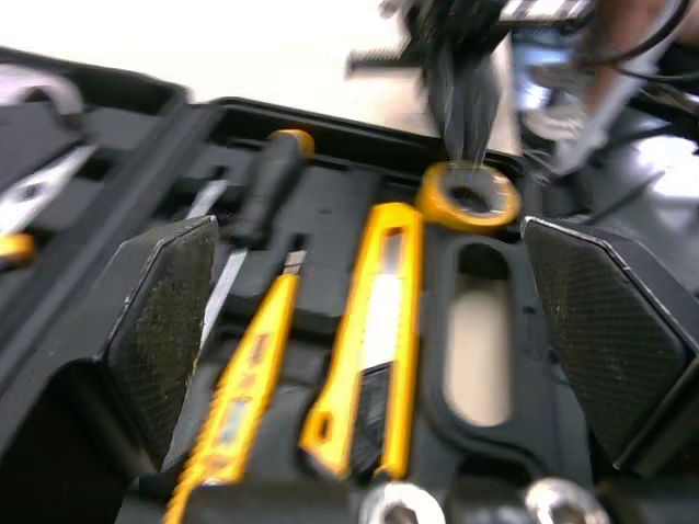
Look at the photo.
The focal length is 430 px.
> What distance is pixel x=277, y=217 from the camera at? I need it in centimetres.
21.4 cm
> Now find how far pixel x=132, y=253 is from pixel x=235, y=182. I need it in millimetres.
163 mm
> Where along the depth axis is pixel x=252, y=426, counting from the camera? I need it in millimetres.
147 mm
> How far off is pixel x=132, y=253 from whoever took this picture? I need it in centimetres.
6.9 cm
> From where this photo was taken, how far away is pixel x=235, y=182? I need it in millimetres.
225 mm
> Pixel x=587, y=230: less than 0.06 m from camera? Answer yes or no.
no
